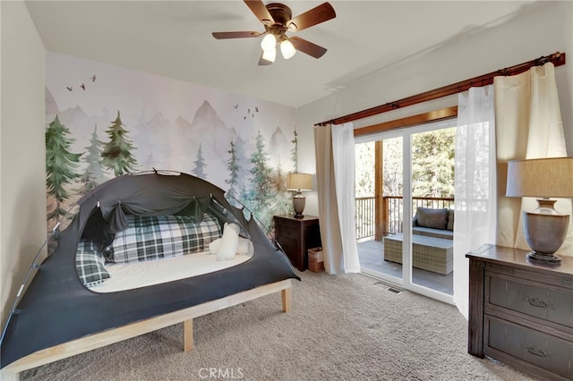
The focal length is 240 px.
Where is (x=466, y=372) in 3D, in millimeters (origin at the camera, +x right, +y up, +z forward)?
(1204, -1216, 1596)

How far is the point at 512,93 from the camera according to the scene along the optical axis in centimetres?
189

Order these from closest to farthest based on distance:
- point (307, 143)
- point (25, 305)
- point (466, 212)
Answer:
point (25, 305)
point (466, 212)
point (307, 143)

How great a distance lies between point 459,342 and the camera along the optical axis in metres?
1.89

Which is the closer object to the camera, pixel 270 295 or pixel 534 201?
pixel 534 201

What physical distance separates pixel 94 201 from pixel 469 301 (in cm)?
306

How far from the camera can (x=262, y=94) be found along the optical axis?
3580 millimetres

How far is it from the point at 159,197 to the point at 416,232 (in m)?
2.93

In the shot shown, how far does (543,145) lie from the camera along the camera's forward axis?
174 centimetres

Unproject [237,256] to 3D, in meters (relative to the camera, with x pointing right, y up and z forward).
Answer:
(-0.50, -0.67, 2.43)

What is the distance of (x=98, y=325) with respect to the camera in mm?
1539

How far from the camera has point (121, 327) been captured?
1.64m

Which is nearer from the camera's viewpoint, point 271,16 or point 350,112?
point 271,16

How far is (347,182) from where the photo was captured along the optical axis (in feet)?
10.7

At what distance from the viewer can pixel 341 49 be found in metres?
2.42

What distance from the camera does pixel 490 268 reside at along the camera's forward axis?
1681 mm

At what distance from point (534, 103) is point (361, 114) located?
1622mm

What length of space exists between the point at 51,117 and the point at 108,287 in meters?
1.93

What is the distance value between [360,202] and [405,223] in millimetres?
715

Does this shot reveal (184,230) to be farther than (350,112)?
No

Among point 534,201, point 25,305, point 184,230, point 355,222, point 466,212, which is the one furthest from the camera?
point 355,222

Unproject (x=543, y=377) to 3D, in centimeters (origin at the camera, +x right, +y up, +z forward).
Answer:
(162, -119, 151)

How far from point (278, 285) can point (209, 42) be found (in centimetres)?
244
